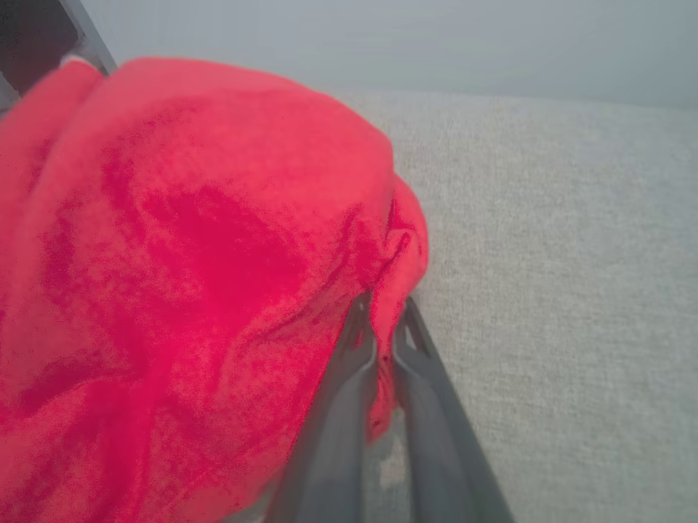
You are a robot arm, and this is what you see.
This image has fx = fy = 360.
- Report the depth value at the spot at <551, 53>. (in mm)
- 447 millimetres
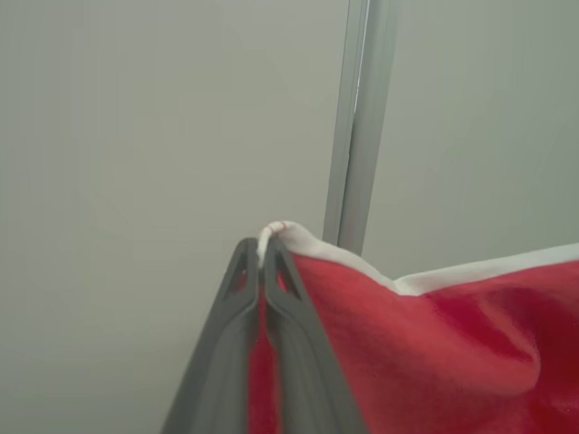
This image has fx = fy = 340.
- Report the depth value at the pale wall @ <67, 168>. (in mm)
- 331 millimetres
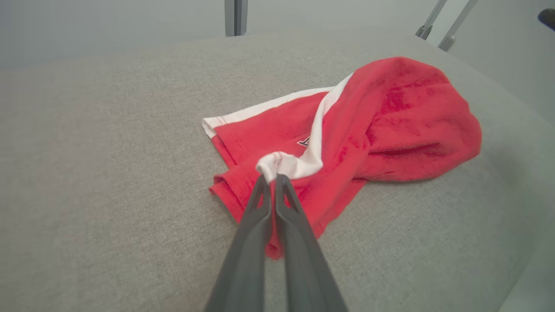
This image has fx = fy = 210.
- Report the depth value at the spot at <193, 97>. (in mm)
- 229 millimetres
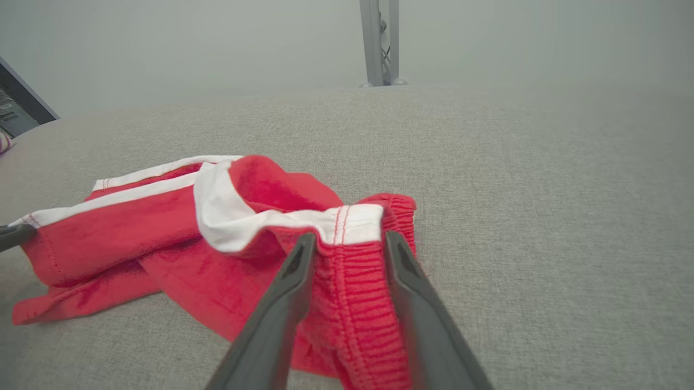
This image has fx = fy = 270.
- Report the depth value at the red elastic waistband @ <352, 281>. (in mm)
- 93 millimetres
